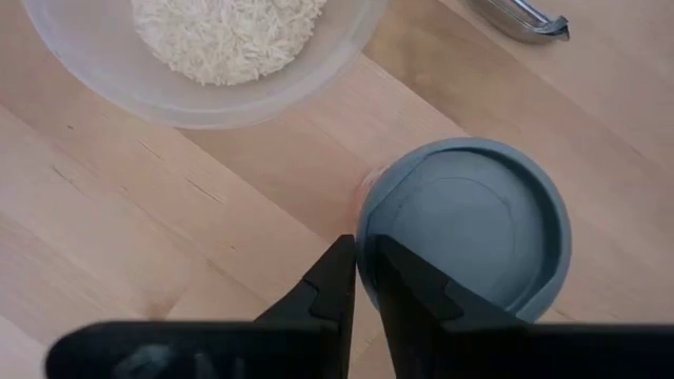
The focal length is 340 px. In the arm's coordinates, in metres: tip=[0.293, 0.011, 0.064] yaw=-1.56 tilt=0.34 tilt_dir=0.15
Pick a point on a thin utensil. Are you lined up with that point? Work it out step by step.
Thin utensil: pixel (522, 16)
Where the gripper would land: (364, 219)
Gap right in the picture ≈ 0.084 m
Gap up in the picture ≈ 0.109 m
Picture right, in the arm's axes = (cos(yaw), sin(yaw)) = (cos(-1.56), sin(-1.56)) = (0.011, -1.000)
Picture up, in the arm's axes = (-sin(yaw), cos(yaw)) = (1.000, 0.011)
Move = gap right × picture right + gap up × picture up = 0.084 × (0.011, -1.000) + 0.109 × (1.000, 0.011) = (0.110, -0.083) m
Goal = tip + move = (0.293, 0.011) + (0.110, -0.083) = (0.403, -0.072) m
Length of the move = √(0.110² + (-0.083)²) = 0.138 m
Lined up (within 0.02 m)? 0.138 ≥ 0.02, so no
